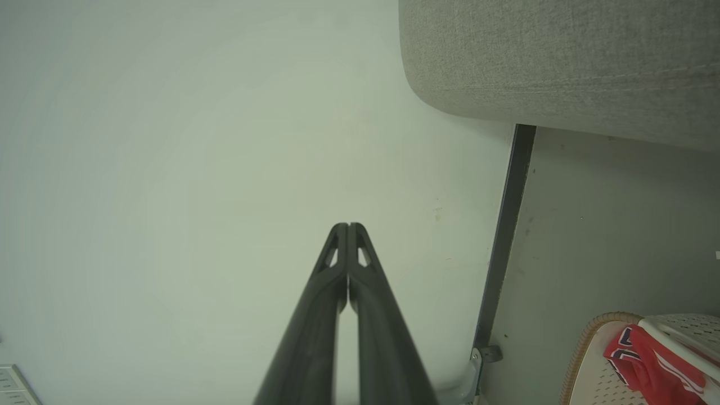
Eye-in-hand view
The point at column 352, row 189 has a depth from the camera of 24 inches.
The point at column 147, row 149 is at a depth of 20 inches.
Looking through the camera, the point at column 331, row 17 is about 18 inches away.
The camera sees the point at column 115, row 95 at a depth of 18 inches.
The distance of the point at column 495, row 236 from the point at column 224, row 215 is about 26 inches.
